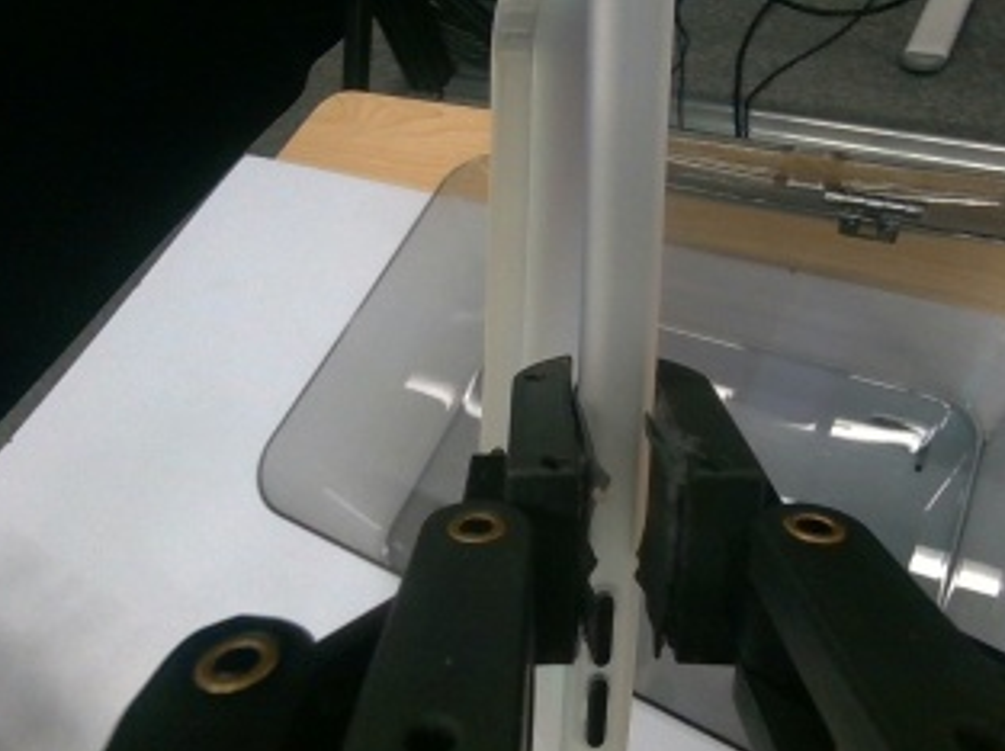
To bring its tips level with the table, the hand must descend 19.5 cm.
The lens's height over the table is 29.4 cm.
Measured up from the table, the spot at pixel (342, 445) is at 6.7 cm.
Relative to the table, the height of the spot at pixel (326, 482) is 6.7 cm.
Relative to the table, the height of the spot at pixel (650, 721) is 0.0 cm.
